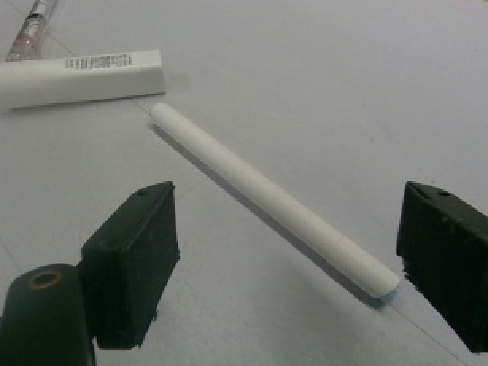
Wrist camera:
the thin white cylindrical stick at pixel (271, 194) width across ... 11mm
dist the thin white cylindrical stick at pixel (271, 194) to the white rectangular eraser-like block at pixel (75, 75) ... 125mm
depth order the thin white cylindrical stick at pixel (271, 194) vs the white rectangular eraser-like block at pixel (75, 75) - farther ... the white rectangular eraser-like block
